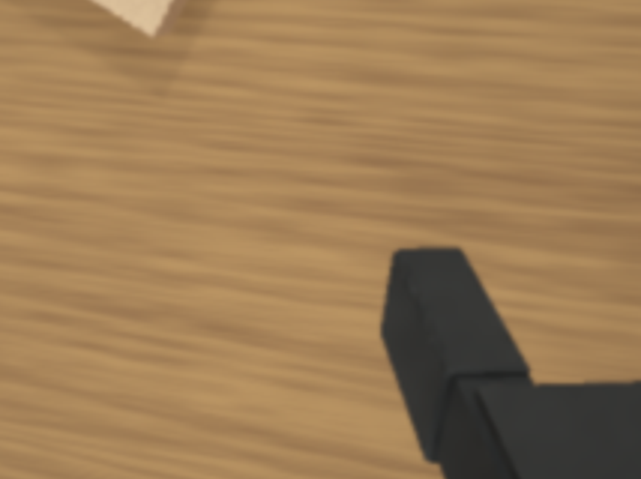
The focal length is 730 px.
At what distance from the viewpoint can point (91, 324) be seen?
13.26 inches

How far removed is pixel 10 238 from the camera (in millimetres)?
325

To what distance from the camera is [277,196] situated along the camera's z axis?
310mm

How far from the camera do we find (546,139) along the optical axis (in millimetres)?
295

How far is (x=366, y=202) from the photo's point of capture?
12.11 inches

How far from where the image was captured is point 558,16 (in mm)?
280

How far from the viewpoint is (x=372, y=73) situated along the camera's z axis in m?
0.29

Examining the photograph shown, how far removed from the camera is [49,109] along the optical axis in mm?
304
